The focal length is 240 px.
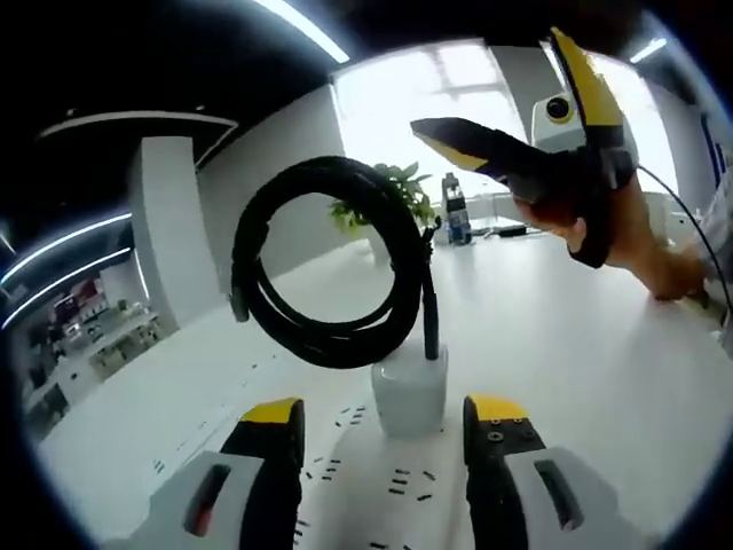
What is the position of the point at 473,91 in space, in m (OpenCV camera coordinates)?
(0.898, -1.837, 1.571)

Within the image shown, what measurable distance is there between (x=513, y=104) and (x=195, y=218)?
138.35 inches

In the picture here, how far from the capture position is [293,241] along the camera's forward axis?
257.0 centimetres

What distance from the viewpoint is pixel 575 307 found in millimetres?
243

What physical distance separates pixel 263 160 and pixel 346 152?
41.38 inches

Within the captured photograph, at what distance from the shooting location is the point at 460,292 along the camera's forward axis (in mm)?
397

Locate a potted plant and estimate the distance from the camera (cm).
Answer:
(417, 204), 81.0 cm

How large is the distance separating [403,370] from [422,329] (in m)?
0.21

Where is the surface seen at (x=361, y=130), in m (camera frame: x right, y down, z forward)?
(-0.158, -1.533, 1.997)

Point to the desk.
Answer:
(561, 345)

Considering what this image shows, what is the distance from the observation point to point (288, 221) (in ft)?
8.23

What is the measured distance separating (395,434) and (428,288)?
0.09 meters

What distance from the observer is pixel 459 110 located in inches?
66.73

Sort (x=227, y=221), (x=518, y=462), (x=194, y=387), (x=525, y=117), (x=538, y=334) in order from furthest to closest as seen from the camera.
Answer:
(x=227, y=221) > (x=525, y=117) > (x=194, y=387) > (x=538, y=334) > (x=518, y=462)

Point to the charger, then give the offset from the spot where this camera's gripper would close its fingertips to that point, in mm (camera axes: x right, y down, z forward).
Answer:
(409, 392), offset (18, 1, -14)

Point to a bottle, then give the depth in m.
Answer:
(457, 212), 0.738 m

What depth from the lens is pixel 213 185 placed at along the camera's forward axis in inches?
102.42

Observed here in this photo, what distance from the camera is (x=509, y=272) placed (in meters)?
0.43

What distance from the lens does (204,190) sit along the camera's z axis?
2.67 meters

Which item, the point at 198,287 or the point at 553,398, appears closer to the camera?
the point at 553,398

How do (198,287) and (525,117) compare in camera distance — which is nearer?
(525,117)
